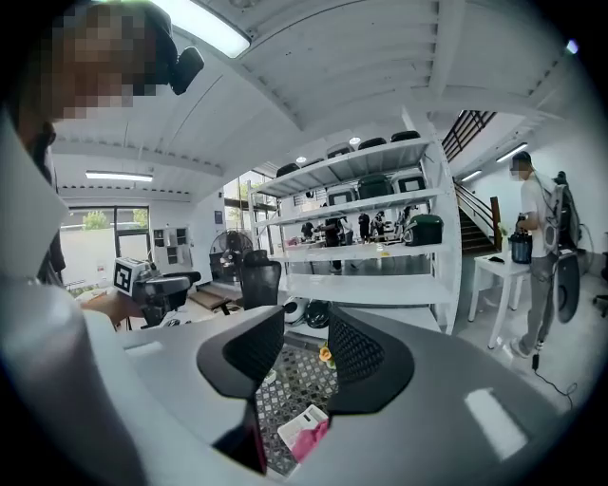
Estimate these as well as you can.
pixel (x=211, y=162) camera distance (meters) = 2.365
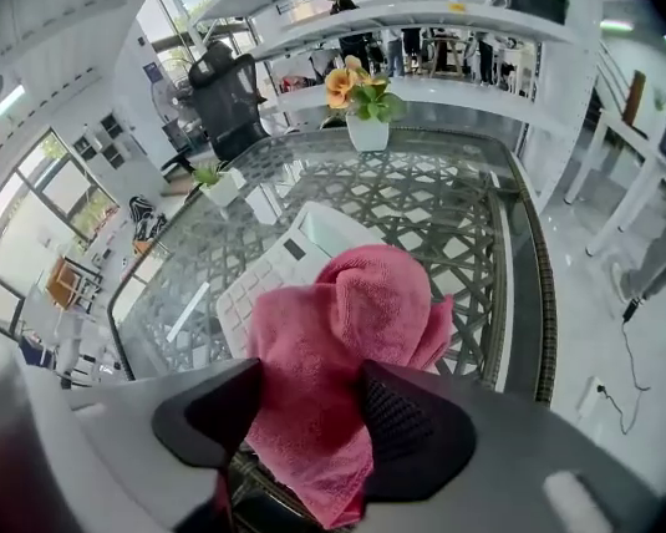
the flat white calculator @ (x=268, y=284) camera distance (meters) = 0.161
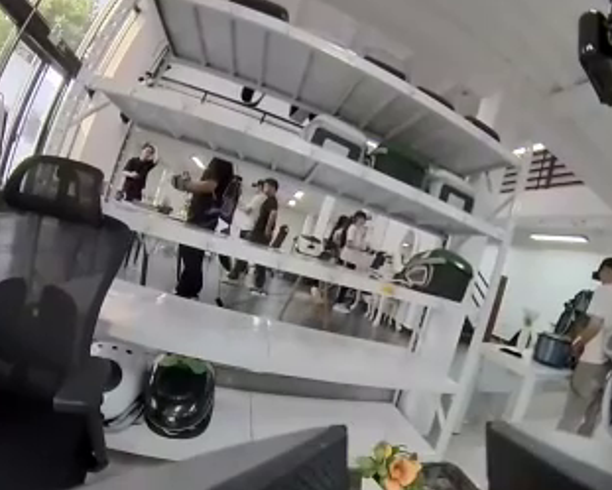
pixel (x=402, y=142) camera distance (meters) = 1.706
